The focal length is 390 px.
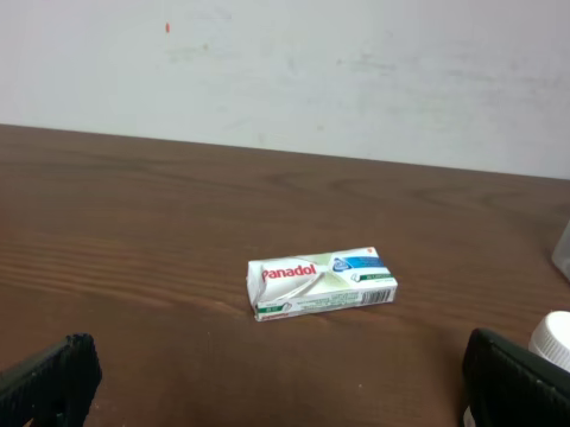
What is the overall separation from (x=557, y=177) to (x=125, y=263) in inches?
24.98

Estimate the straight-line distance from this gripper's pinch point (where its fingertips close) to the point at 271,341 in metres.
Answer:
0.217

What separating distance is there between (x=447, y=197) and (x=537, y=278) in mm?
164

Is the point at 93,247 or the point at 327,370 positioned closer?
the point at 327,370

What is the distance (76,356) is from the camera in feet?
0.278

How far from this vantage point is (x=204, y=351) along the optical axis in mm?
287

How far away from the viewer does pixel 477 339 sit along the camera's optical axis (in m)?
0.091

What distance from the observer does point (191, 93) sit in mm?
572

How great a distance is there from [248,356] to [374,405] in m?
0.095

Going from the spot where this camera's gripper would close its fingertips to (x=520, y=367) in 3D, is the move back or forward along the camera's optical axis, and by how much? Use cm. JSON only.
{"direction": "back", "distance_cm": 2.0}

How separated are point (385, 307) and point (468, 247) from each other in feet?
0.502

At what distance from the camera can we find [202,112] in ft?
1.926

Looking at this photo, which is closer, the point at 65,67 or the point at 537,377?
the point at 537,377

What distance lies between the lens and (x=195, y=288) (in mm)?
343

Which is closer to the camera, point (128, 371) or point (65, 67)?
point (128, 371)

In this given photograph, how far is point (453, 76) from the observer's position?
537 millimetres

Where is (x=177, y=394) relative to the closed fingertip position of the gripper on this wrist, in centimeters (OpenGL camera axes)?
(-6.9, -8.8, -16.1)

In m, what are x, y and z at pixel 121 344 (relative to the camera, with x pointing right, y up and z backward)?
(-0.123, -0.099, -0.285)

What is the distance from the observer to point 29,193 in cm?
45.4

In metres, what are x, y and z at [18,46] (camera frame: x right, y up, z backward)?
(-0.392, 0.245, -0.549)

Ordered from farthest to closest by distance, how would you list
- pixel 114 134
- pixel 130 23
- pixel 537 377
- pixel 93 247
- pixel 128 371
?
1. pixel 114 134
2. pixel 130 23
3. pixel 93 247
4. pixel 128 371
5. pixel 537 377

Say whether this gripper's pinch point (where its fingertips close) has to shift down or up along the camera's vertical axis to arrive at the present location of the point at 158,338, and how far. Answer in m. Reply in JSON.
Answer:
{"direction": "down", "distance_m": 0.063}

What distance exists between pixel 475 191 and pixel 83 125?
23.97 inches

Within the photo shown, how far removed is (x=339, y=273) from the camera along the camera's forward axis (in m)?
0.331

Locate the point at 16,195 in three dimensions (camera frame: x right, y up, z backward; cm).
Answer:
(-32.3, 2.2, -44.9)

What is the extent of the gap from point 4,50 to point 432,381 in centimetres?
69.4

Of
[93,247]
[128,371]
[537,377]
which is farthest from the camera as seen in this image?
[93,247]
